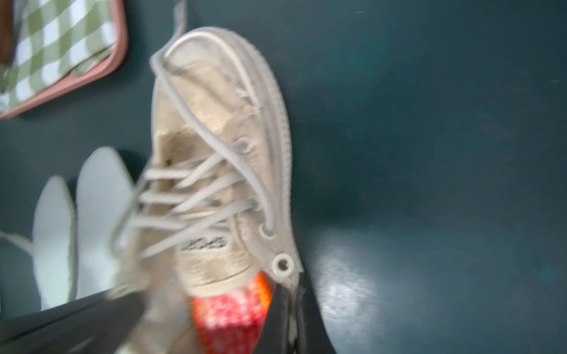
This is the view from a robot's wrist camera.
Looking at this frame, should the TCP go left to align with the pink tray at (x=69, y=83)? True or false? True
Along the gripper's pointing direction, would the pink tray lie beyond a 240 millimetres advance? True or false? False
